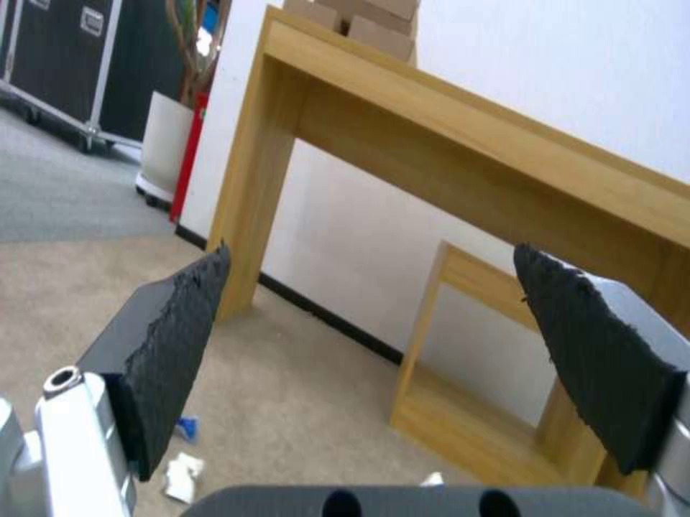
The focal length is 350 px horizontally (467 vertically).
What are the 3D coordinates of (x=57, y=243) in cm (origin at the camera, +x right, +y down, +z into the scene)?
(-100.9, -3.5, 119.4)

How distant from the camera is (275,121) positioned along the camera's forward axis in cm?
118.9

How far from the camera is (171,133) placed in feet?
6.490

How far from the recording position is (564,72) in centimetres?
141.8

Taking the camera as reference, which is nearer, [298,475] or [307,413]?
[298,475]

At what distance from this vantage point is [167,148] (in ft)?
6.536

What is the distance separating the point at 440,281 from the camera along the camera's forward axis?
1090 millimetres

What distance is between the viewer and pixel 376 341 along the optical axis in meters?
1.609

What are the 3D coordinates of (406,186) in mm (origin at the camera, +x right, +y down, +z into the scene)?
(216, -196, 1287)

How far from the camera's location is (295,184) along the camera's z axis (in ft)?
5.512

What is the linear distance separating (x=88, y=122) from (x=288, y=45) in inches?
78.41

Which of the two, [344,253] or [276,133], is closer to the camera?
[276,133]

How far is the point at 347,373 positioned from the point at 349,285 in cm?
40.4

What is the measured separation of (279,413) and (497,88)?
129.5 cm

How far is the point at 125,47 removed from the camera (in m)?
2.334

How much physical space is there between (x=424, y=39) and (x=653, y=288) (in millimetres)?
1099

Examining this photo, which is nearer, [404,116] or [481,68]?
[404,116]

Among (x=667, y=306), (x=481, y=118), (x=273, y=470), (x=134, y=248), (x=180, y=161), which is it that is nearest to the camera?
(x=273, y=470)

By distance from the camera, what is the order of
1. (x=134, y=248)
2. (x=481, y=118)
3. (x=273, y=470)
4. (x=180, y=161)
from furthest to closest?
(x=180, y=161), (x=134, y=248), (x=481, y=118), (x=273, y=470)

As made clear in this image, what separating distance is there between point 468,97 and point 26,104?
3.051 meters

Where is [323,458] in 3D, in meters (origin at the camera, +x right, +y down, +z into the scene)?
(-0.062, 0.378, 0.865)

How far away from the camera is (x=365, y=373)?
1.378 metres

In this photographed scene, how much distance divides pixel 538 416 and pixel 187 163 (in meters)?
1.992
